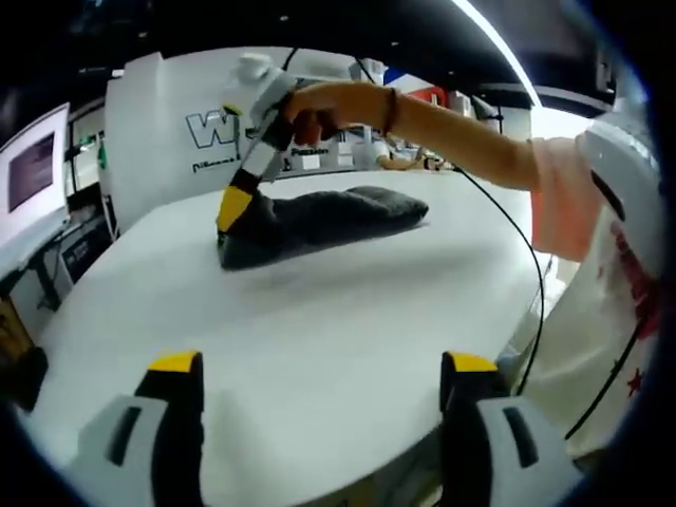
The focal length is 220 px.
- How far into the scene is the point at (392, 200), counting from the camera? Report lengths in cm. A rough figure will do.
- 38 cm
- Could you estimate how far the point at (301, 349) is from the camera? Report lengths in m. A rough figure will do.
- 0.15 m
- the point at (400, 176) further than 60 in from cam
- no
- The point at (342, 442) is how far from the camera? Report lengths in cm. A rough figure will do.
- 9 cm
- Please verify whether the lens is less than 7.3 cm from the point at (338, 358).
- no
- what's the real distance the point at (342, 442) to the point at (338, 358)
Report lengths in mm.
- 63 mm
